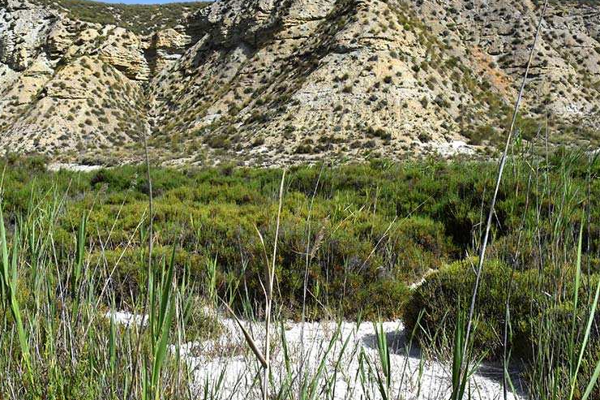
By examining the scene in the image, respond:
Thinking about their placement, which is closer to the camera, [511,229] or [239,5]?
[511,229]

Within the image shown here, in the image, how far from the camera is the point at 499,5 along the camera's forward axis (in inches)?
1427

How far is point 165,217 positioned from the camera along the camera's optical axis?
8766 millimetres

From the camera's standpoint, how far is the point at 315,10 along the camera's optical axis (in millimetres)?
32624

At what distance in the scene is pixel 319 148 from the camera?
23.8 metres

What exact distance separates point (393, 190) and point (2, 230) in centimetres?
813

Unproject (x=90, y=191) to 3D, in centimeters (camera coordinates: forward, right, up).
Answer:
(1103, -409, 17)

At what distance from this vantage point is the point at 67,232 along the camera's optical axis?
7.33 meters

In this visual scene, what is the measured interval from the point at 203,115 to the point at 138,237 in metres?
23.0

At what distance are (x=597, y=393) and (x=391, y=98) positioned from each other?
79.3 ft

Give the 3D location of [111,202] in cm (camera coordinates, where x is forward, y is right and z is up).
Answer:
(1070, -357, -5)

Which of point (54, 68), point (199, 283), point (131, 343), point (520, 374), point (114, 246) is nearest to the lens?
point (131, 343)

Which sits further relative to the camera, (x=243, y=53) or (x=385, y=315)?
(x=243, y=53)

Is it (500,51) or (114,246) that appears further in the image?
(500,51)

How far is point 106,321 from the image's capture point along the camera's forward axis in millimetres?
3357

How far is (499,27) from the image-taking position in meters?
34.9

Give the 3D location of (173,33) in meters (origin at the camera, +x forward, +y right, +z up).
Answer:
(37.37, -8.18, 10.72)

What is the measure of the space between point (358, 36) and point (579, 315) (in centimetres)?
2720

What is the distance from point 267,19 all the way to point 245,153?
12.4 metres

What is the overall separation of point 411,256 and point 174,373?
5.21 meters

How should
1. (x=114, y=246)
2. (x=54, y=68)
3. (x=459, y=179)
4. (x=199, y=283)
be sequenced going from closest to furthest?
(x=199, y=283)
(x=114, y=246)
(x=459, y=179)
(x=54, y=68)

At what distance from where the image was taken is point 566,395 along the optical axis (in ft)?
7.85

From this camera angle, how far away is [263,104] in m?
28.6
